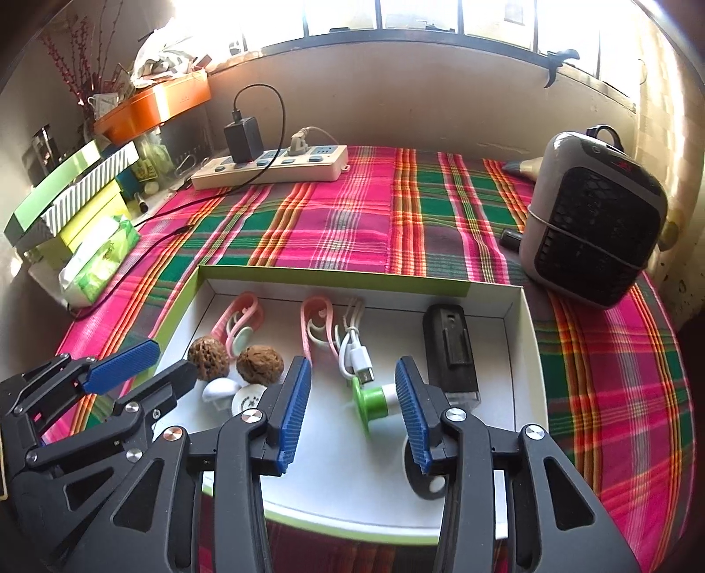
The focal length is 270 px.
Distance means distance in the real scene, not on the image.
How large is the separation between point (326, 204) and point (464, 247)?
0.157 m

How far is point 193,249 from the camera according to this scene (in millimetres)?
268

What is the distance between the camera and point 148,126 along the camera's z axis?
1.011 ft

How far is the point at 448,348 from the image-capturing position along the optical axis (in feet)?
0.470

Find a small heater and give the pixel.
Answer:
(592, 225)

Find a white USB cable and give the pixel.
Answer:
[355, 348]

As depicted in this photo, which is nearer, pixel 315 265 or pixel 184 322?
pixel 184 322

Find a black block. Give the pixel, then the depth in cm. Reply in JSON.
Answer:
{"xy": [449, 348], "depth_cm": 14.3}

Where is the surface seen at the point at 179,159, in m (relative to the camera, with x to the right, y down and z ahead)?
(-0.353, -0.282, 0.426)

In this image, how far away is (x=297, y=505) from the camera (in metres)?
0.114

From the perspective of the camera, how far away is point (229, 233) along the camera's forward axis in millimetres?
276

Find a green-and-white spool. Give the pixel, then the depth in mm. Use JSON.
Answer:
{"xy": [374, 399], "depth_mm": 129}

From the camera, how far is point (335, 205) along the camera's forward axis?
29.1 centimetres

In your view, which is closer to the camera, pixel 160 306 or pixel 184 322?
pixel 184 322

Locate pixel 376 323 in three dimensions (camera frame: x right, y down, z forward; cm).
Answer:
(1.8, 1.9, 18.5)

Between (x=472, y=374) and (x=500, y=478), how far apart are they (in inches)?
2.63

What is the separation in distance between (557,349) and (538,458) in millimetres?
146

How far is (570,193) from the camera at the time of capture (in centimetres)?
12.8

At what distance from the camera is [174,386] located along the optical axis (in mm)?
113

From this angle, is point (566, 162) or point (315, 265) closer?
point (566, 162)

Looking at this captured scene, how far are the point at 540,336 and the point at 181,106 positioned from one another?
62.5 centimetres
